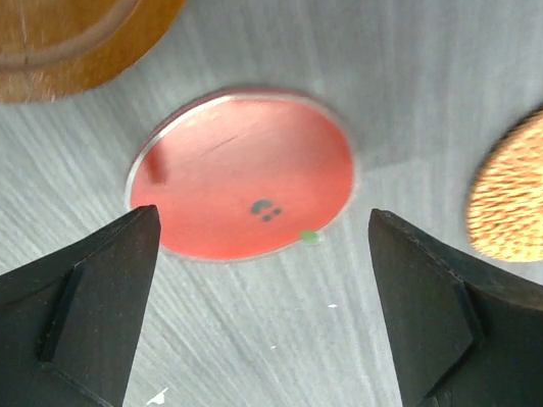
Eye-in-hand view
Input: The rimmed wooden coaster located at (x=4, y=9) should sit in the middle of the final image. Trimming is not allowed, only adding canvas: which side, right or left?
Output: left
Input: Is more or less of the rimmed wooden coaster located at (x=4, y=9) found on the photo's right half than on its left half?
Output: less
